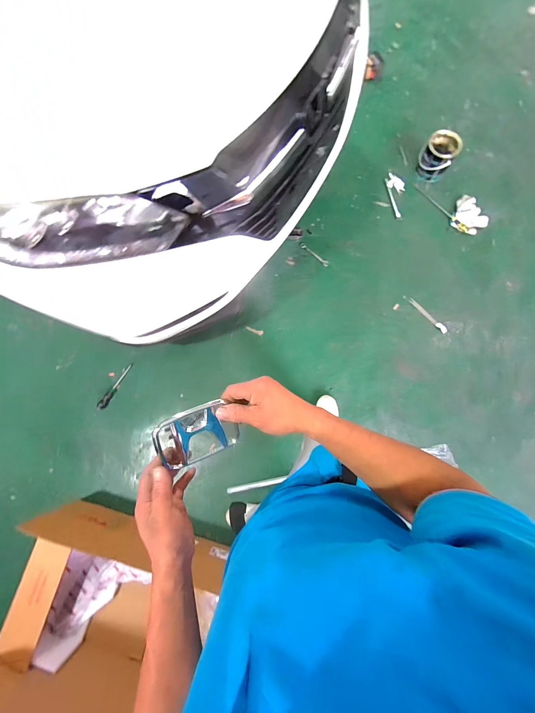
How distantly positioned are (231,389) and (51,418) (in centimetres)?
149.9

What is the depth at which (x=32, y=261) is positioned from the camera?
72.7 centimetres

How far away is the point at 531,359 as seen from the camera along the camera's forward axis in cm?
141.1

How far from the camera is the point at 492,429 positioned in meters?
1.333

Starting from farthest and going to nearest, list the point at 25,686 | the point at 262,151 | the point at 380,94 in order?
the point at 380,94
the point at 25,686
the point at 262,151

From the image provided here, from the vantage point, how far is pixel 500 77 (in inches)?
58.02

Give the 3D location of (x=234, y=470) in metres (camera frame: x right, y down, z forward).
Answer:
(-0.158, 0.539, 1.362)

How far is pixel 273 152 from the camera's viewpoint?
77.2cm

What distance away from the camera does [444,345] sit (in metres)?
1.440

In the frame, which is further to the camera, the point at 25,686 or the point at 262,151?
the point at 25,686

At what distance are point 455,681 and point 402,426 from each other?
1.419 m

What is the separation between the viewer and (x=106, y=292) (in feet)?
3.642

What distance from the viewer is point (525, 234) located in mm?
1562

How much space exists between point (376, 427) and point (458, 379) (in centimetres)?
47.6

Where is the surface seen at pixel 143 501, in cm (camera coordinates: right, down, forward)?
(-16.1, 18.8, 37.4)

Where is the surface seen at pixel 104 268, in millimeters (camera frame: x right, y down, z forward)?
(-608, -329, 1075)

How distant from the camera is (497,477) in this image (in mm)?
1298

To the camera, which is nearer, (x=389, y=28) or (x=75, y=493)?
(x=75, y=493)

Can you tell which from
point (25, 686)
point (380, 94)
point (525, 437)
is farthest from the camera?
point (380, 94)

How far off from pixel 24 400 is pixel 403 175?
2357 mm

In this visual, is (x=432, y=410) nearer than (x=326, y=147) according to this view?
No

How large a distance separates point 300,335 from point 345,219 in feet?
2.273

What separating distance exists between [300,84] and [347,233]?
0.937m
